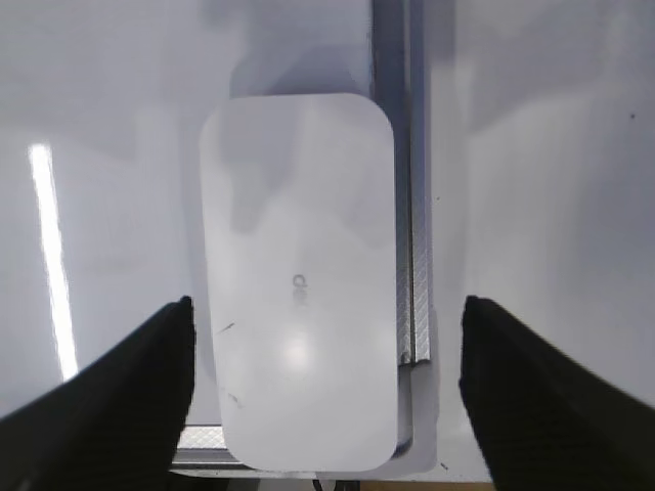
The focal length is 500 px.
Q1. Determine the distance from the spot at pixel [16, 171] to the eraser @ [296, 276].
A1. 12.0 cm

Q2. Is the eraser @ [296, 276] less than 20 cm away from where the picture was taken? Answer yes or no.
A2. yes

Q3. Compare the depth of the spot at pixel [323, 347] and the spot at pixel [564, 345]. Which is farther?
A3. the spot at pixel [564, 345]

